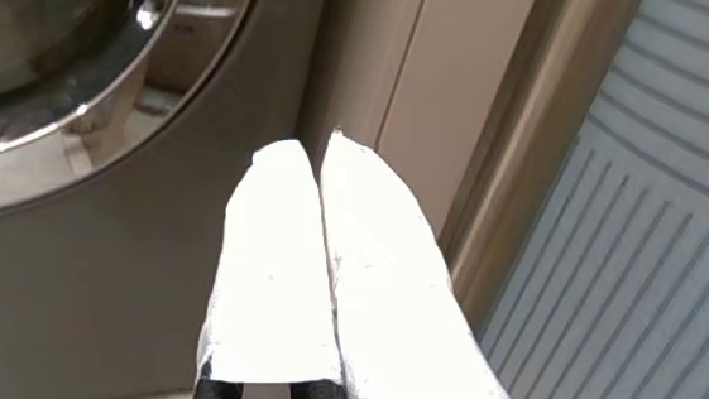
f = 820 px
[request] How much distance lies between pixel x=576, y=97 and pixel x=628, y=337, point to point?
(A) 11 centimetres
(B) 20 centimetres
[reply] (A) 11 centimetres
[request] How far does pixel x=628, y=337 lie from the point of view of this shot?
(A) 19 centimetres
(B) 38 centimetres
(C) 10 centimetres
(D) 75 centimetres
[reply] (B) 38 centimetres
[request] Can you measure pixel x=593, y=138 to pixel x=60, y=125?
(A) 42 centimetres
(B) 19 centimetres
(C) 197 centimetres
(D) 91 centimetres
[reply] (A) 42 centimetres
